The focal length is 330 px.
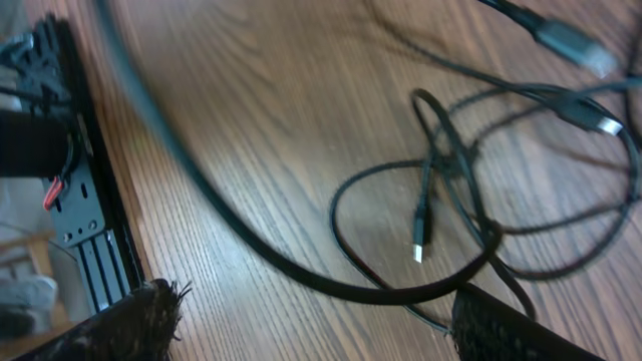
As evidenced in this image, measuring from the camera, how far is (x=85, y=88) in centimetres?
35.1

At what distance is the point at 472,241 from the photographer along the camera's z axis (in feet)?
0.763

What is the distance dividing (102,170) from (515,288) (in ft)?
1.271

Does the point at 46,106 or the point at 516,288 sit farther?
the point at 46,106

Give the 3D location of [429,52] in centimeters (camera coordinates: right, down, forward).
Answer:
(8.4, -9.5, 24.3)

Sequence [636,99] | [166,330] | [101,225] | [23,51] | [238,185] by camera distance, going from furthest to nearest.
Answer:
[23,51]
[101,225]
[238,185]
[636,99]
[166,330]

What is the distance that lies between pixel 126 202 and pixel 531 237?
1.212ft

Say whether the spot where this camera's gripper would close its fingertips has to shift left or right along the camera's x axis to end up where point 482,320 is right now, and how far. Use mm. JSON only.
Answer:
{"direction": "right", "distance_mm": 41}

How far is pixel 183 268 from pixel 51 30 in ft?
0.947

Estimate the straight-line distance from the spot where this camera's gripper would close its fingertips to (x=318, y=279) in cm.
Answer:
18.3

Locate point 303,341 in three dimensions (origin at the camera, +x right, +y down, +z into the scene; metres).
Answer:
(-0.012, 0.138, 0.275)

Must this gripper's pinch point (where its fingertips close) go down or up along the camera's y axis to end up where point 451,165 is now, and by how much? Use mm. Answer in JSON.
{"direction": "up", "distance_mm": 44}

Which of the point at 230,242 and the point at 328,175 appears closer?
the point at 328,175

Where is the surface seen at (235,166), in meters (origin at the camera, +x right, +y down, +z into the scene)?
(-0.076, -0.011, 0.299)

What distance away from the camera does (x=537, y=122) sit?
220mm

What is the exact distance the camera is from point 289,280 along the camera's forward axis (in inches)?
11.02

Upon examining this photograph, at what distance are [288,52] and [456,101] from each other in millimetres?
145

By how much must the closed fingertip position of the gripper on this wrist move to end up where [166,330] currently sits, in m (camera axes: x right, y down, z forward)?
(-0.042, 0.007, -0.006)

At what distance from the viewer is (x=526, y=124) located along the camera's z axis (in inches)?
8.75

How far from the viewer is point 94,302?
33.4 cm

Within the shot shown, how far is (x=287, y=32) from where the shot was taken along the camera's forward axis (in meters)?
0.282

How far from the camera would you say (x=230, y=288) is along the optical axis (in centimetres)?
29.9

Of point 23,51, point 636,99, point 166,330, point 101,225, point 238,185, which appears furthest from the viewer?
point 23,51

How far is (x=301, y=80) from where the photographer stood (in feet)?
0.910

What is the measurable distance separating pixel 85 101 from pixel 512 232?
1.372 ft

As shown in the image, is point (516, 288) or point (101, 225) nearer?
point (516, 288)

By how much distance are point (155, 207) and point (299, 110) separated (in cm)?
18.0
